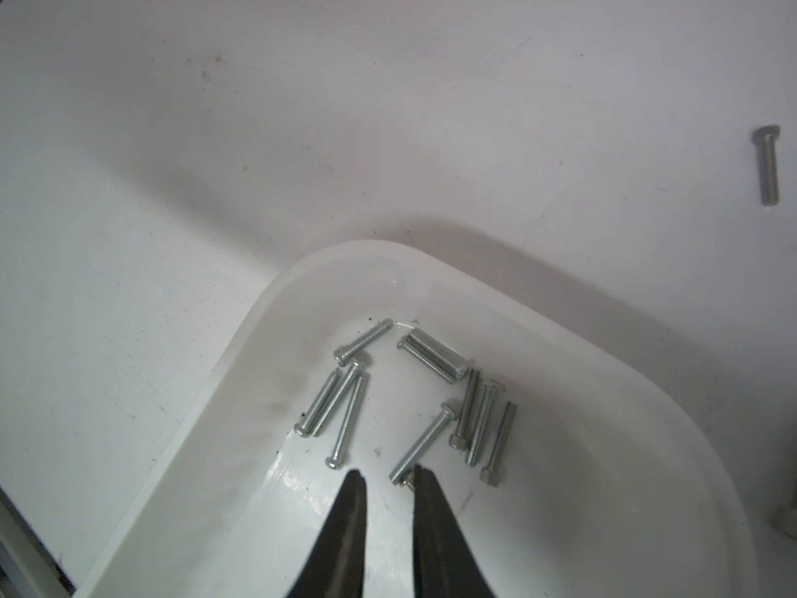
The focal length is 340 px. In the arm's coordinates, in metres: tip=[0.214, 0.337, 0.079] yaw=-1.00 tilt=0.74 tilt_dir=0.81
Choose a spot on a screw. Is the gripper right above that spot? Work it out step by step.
Screw: at (447, 414)
Where the gripper would land: (411, 450)
Offset right in the picture ≈ 0.017 m
Offset up in the picture ≈ 0.016 m
Picture right, in the arm's axes = (cos(yaw), sin(yaw)) = (cos(-1.00), sin(-1.00)) = (0.540, -0.841)
Picture up, in the arm's axes = (-sin(yaw), cos(yaw)) = (0.841, 0.540)
Move = offset right × picture right + offset up × picture up = 0.017 × (0.540, -0.841) + 0.016 × (0.841, 0.540) = (0.023, -0.006) m
Target = tip + move = (0.214, 0.337) + (0.023, -0.006) = (0.237, 0.331) m
Distance to move = √(0.023² + (-0.006)²) = 0.024 m
Lined up (within 0.02 m)? 0.024 ≥ 0.02, so no
